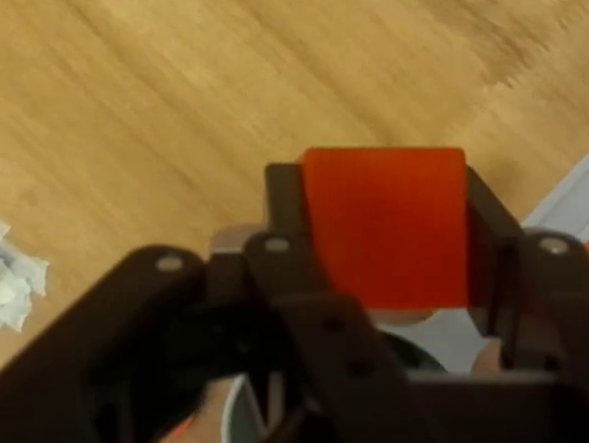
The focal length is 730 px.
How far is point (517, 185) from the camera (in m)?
0.282
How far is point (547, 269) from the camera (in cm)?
11.9
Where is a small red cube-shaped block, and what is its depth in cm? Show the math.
Position in the image: (386, 229)
Endpoints: (384, 148), (384, 311)
Apparent size = 311 - 148 = 163 px
Physical size ≈ 3.3 cm
Depth = focal length · physical size / apparent size = 730 · 3.3 / 163 = 14.8 cm
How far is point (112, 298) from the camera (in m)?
0.109
